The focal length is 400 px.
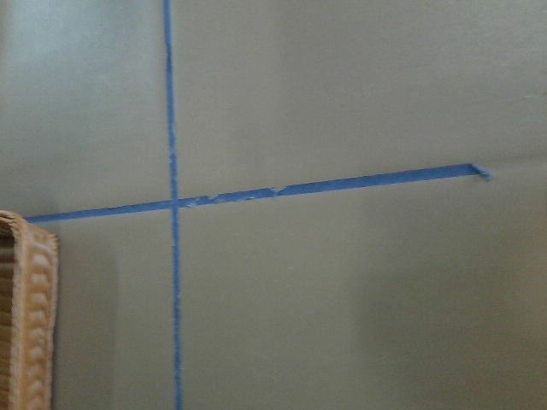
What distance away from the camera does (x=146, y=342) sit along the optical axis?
463 millimetres

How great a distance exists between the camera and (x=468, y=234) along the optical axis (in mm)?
330

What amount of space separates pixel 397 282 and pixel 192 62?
330 mm

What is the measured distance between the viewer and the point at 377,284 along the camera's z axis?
358mm

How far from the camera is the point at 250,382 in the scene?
1.326ft

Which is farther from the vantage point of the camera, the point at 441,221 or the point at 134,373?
the point at 134,373

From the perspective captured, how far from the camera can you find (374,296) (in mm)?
358

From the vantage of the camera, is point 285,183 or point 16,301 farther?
point 16,301

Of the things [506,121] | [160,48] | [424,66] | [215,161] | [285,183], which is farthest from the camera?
[160,48]

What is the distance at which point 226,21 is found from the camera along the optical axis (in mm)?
445

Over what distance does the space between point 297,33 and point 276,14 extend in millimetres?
35

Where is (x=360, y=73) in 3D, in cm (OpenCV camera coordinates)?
(8.2, -12.5, 37.7)

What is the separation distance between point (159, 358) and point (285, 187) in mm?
247

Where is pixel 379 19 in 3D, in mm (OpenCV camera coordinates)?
(99, -174, 372)

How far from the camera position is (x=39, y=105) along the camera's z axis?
572mm

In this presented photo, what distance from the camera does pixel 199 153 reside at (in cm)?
44.9

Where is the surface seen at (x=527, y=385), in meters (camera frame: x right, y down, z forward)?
(0.197, 0.142, 0.305)

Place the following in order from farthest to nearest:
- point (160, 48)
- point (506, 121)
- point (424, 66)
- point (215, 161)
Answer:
point (160, 48) → point (215, 161) → point (424, 66) → point (506, 121)

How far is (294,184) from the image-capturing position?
1.305 ft

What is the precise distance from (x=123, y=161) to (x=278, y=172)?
21.4cm

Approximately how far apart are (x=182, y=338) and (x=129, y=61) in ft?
1.142

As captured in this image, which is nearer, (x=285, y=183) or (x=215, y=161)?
(x=285, y=183)

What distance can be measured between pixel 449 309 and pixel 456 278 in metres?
0.027
